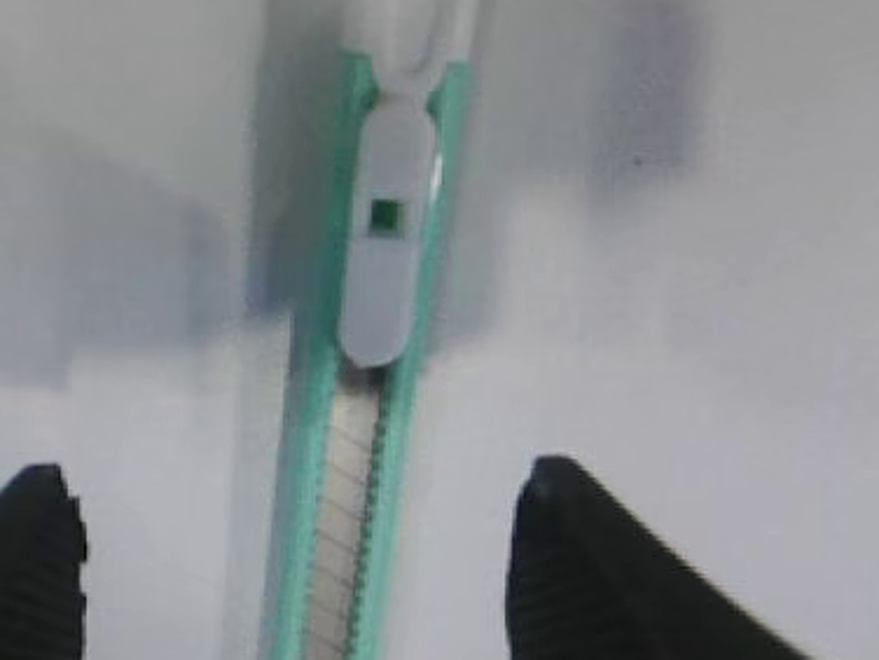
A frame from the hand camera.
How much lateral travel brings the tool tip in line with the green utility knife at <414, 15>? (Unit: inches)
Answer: 0.6 in right
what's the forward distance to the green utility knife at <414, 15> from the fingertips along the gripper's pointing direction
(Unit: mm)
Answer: Approximately 34 mm
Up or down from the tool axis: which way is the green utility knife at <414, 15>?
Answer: Up
